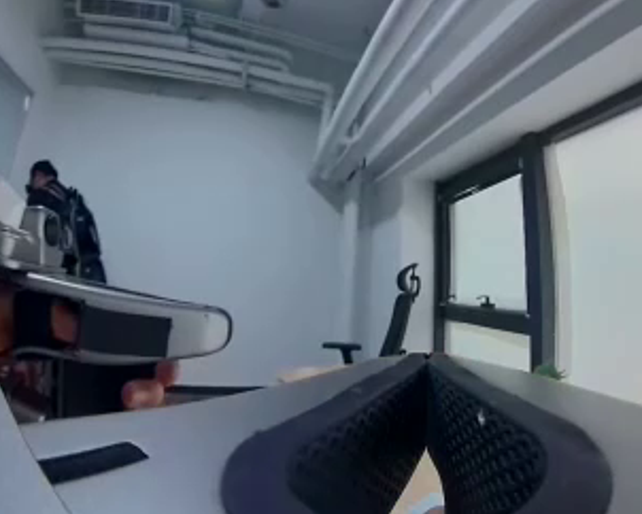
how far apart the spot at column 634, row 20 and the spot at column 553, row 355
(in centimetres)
~132.4 cm

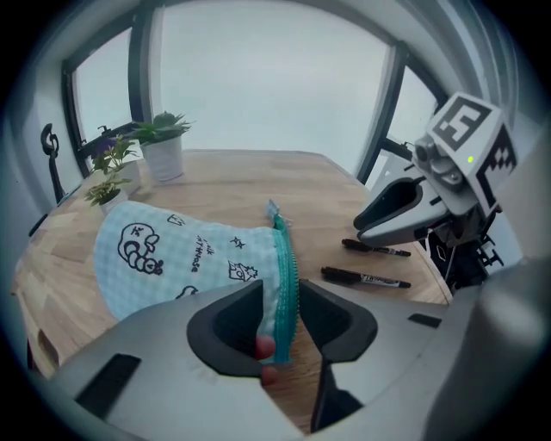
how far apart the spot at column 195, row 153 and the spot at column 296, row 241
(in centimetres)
~51.4 cm

